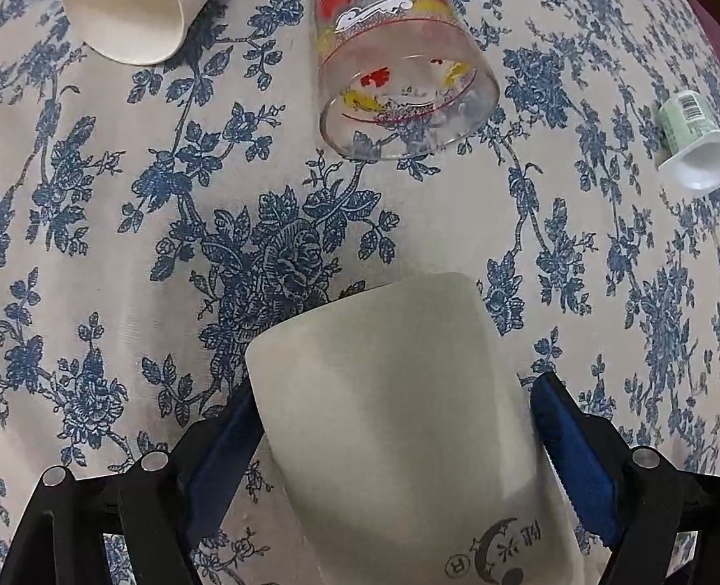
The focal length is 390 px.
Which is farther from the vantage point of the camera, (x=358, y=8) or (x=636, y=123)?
(x=636, y=123)

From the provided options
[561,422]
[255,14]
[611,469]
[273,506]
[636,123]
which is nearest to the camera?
[611,469]

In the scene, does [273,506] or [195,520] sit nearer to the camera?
[195,520]

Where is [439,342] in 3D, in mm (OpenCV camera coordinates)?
(18, 12, 90)

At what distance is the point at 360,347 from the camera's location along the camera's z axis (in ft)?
0.283

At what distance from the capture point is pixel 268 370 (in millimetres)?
91

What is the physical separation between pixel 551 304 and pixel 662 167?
158mm

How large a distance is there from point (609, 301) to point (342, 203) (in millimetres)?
149

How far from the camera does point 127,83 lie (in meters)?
0.136

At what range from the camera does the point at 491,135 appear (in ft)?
0.576

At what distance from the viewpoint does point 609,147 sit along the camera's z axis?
7.88 inches

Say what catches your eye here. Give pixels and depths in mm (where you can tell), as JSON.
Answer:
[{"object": "small green-and-white yogurt cup", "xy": [696, 143], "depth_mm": 174}, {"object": "cream tumbler", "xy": [421, 455], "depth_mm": 79}, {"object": "painted glass", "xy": [396, 47]}, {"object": "floral tablecloth", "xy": [83, 257], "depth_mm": 125}]

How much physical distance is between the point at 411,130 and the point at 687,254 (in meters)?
0.222

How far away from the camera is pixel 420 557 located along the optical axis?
0.071m

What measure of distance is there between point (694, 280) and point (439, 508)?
0.266 metres

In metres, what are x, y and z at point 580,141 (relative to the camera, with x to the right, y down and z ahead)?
(0.128, -0.089, 0.191)

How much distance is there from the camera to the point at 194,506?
68mm

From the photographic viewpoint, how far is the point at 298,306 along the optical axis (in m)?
0.143
